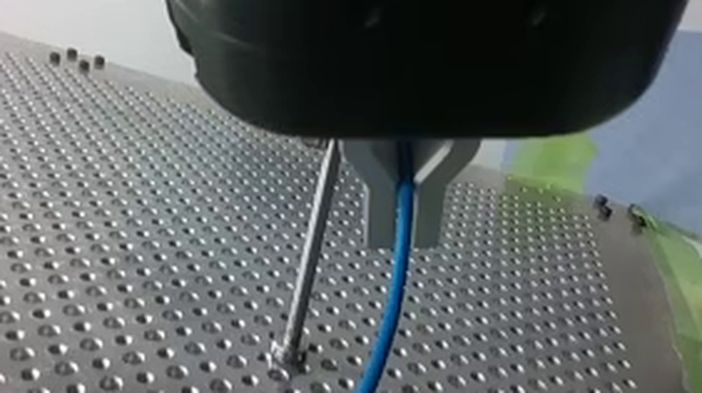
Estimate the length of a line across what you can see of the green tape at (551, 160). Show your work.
True size ≈ 6.7 cm
Edge pixels: (517, 150), (587, 164)
Size in the image = √((587 − 517)² + (164 − 150)²) = 71 px
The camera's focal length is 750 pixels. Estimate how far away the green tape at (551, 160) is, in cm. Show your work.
Distance = focal length × true size / size in the image = 750 × 6.7 / 71 = 70.8 cm
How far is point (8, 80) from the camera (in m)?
0.642
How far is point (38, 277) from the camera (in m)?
0.375
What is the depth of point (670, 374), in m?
0.429
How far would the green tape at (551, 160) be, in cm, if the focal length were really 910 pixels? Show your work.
Distance = focal length × true size / size in the image = 910 × 6.7 / 71 = 85.9 cm
